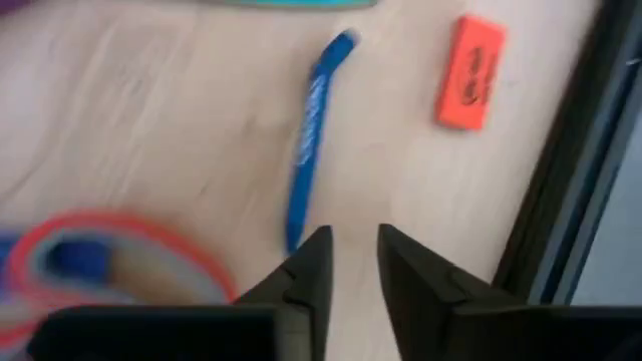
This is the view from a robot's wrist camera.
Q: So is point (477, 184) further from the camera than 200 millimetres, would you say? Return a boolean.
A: false
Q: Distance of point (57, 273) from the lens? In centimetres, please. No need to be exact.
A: 10 centimetres
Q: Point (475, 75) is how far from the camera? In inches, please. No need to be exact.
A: 5 inches
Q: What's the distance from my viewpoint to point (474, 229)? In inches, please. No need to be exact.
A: 6 inches
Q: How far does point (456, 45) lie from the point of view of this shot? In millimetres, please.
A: 136 millimetres
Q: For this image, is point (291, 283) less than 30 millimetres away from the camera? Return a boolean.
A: false
